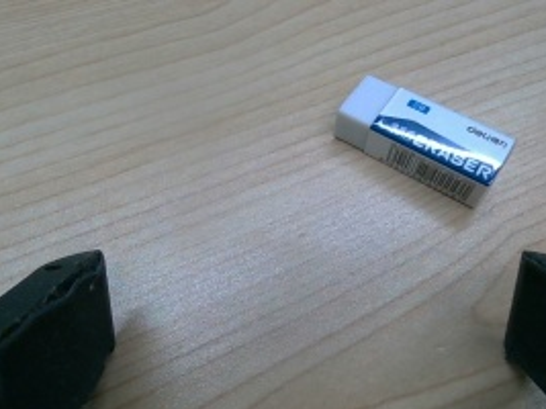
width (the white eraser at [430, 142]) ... 2.0 centimeters
